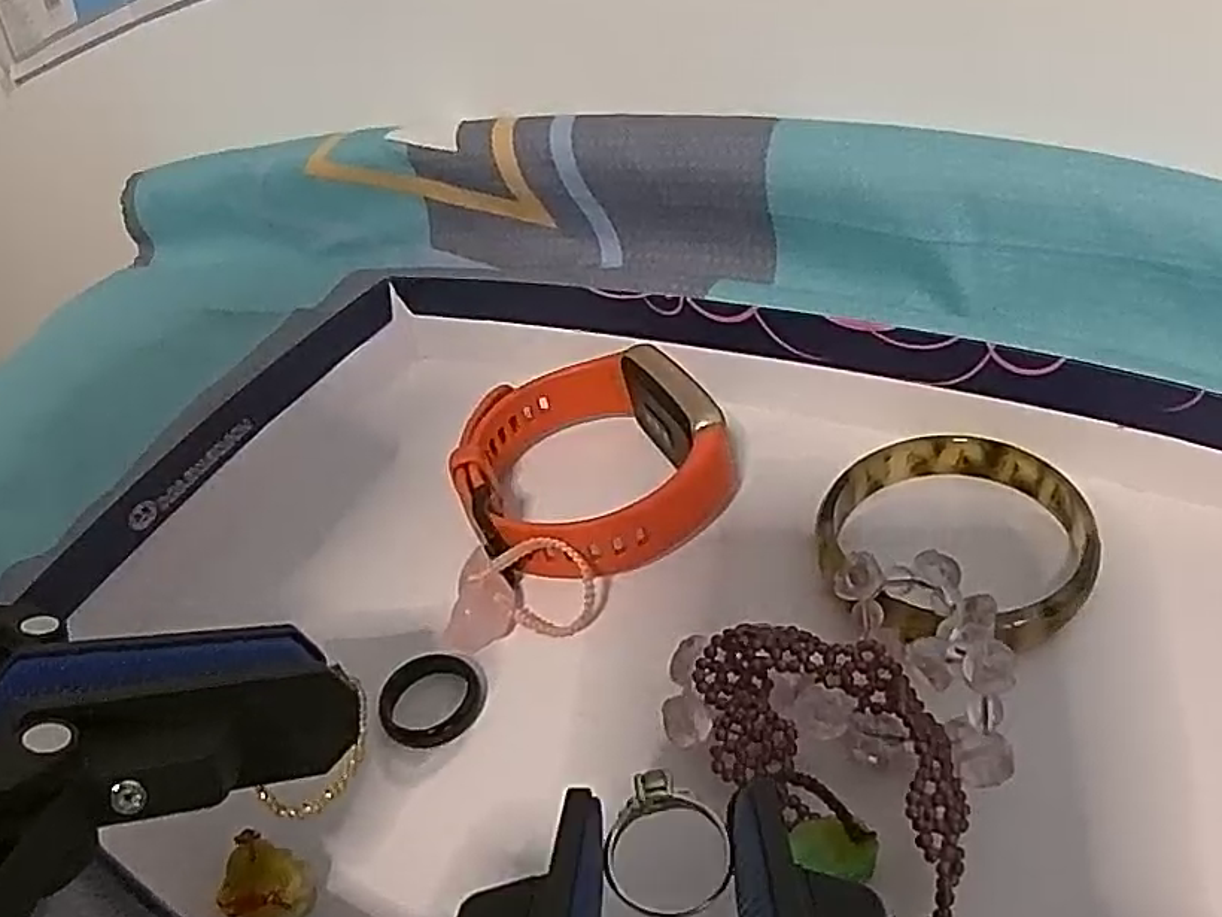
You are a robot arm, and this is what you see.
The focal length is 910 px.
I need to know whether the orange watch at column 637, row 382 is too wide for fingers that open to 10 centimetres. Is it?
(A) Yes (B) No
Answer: B
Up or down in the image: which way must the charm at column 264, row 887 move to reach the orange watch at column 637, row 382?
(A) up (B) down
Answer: A
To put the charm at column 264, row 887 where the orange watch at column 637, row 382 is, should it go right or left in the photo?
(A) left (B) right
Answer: B
